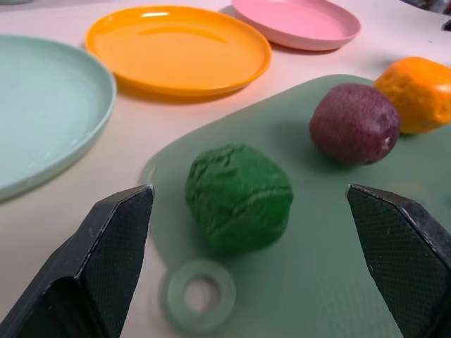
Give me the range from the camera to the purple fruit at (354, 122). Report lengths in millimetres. 183 millimetres.
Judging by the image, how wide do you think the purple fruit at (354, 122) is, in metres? That'd be about 0.060 metres.
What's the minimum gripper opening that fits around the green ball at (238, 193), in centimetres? I'd estimate 5.2 centimetres.
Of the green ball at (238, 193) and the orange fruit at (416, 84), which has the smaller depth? The green ball, by the look of it.
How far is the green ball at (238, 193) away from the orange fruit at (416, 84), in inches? 7.6 inches
